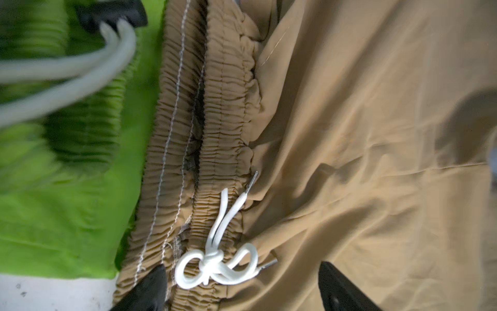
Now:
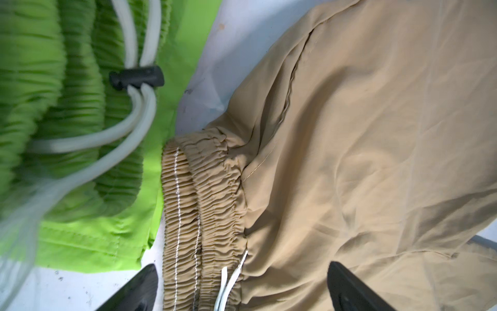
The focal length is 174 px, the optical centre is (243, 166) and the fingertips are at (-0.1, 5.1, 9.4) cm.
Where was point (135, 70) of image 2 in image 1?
[110, 3]
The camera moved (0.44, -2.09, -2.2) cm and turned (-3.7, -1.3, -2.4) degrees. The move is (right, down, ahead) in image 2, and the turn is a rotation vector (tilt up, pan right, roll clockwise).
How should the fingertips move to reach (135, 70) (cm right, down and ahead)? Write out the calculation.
Match in image 1: (110, 3)
Lens distortion: small
Without the rotation = (110, 3) rotated by (3.7, 1.3, 2.4) degrees = (115, -22)
Disparity in y = -22 - 70 = -92 px
Pixels from centre = -22 - 166 = -188 px
Depth = (focal length × move down - pixels from centre × move ahead) / disparity = (174 × (-2.09) - (-188) × (-2.2)) / (-92) = (-363.66 - 413.6) / (-92) = -777.26 / (-92) = 8.4 cm
Right of the camera ≈ -5.2 cm
Down from the camera ≈ -4.3 cm
Offset = (right, down, depth) - fingertips = (-5.2, -4.3, 8.4) - (-0.1, 5.1, 9.4) = (-5.1, -9.4, -1.0) cm
Between the fingers? no
